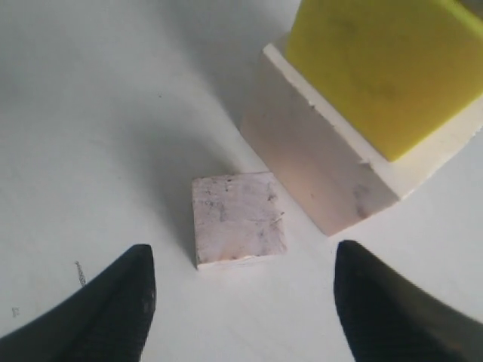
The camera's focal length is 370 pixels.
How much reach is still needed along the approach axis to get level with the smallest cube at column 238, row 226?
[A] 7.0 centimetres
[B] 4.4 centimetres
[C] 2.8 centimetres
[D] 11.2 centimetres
B
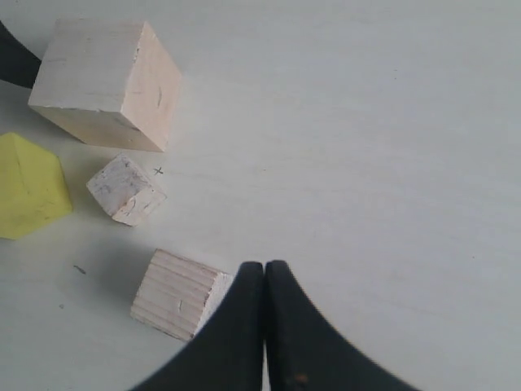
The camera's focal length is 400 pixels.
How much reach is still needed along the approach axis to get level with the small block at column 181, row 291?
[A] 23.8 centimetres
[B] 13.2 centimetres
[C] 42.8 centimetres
B
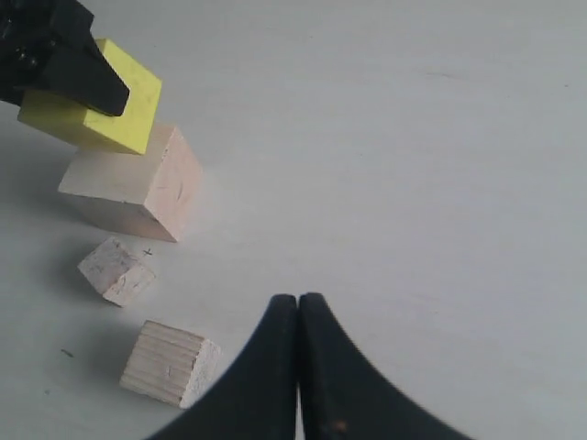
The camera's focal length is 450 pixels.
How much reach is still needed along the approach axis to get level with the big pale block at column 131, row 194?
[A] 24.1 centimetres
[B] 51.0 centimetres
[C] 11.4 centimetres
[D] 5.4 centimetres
A
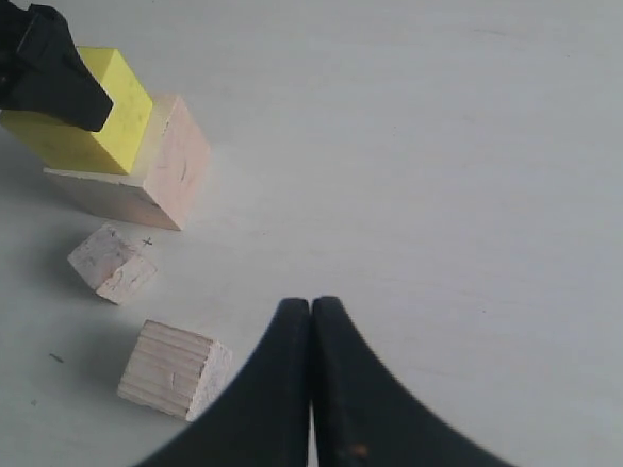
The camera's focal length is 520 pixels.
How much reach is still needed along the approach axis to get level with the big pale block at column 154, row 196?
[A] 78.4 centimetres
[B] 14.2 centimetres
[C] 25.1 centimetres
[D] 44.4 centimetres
C
